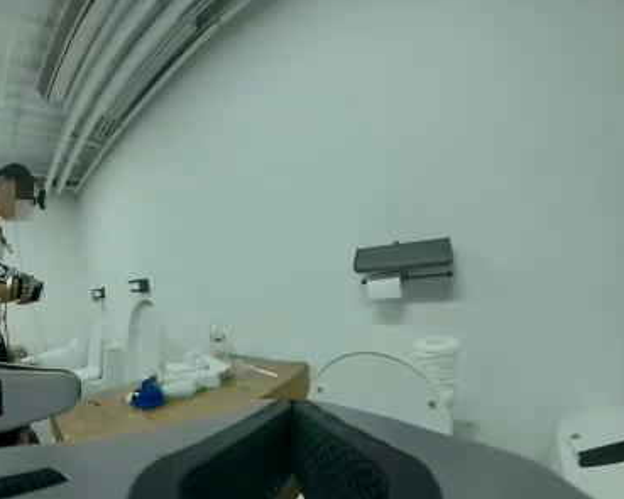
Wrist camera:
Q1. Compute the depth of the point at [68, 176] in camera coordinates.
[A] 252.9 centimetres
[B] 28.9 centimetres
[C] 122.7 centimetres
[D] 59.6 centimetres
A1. A

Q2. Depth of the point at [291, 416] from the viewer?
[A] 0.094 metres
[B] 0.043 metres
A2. A

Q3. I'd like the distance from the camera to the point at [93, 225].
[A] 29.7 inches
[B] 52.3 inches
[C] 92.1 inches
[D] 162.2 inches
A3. C

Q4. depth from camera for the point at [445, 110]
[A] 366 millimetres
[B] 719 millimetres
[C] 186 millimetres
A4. B

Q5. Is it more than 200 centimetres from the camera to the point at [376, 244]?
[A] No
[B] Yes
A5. A

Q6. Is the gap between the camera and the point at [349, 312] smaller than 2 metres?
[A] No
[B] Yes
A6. B

